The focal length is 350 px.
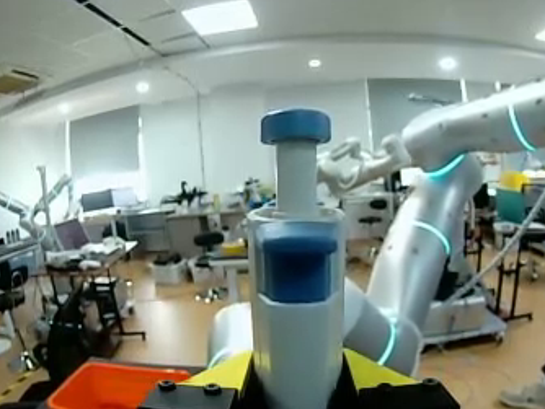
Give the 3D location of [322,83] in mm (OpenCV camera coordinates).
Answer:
(727, -1826, 4968)

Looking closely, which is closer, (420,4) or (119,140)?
(420,4)

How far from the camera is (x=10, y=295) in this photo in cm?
189.5

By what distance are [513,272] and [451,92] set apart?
154.04 inches

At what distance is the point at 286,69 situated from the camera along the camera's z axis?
4.39 meters

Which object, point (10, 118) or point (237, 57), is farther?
point (10, 118)

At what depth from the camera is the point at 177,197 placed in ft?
14.76

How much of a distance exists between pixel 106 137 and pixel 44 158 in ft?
4.53

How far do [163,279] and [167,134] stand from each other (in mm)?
2420

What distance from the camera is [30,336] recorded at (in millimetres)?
2353

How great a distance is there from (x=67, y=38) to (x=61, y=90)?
143.7 centimetres

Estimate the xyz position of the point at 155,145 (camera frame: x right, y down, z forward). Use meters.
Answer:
(-1.819, -0.924, 5.147)

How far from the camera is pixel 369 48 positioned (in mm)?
3579

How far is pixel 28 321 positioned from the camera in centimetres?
262.6

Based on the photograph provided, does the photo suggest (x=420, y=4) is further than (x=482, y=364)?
Yes

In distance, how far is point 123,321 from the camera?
2.69m

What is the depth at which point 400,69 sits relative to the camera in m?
4.38

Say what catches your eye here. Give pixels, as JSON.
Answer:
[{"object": "pipette", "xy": [296, 352]}]
